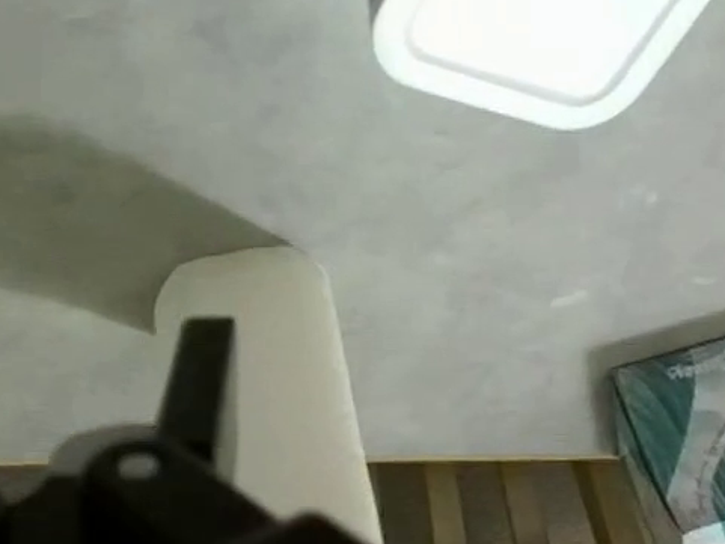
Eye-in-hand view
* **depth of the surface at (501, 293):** 27 in
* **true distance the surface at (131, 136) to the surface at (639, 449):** 15 in
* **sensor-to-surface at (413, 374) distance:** 29 in
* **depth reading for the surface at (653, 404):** 29 in
